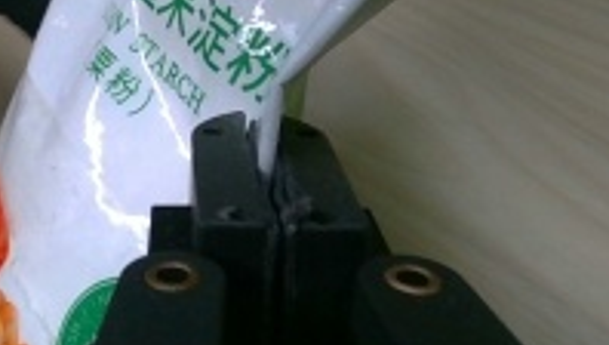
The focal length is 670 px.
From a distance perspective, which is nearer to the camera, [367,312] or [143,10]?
[367,312]

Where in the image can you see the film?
(269, 152)

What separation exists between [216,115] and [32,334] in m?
0.053

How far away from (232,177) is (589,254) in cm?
13.2

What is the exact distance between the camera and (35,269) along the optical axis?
0.121 meters

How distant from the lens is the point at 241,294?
3.00 inches

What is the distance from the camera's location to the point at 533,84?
0.215 m

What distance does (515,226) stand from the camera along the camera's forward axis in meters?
0.194

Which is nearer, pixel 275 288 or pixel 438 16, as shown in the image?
pixel 275 288

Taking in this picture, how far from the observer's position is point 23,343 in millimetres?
117

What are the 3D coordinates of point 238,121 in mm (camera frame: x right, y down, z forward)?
(-10, -7, 98)

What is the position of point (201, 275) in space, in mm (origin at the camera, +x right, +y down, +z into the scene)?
(-11, 11, 69)

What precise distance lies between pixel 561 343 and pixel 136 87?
122mm

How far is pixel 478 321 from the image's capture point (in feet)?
0.220

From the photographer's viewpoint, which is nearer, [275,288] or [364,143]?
[275,288]

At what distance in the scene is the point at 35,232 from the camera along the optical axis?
0.406 ft

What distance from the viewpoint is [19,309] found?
121mm

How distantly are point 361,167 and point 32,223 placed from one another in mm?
112
